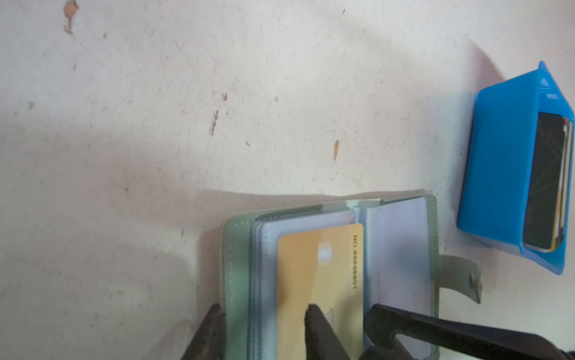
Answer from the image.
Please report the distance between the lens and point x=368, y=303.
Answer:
5.8 inches
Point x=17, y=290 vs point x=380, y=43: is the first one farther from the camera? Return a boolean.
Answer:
false
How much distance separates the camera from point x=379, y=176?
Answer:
6.5 inches
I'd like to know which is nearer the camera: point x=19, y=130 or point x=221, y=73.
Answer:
point x=19, y=130
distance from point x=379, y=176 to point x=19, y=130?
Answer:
6.4 inches
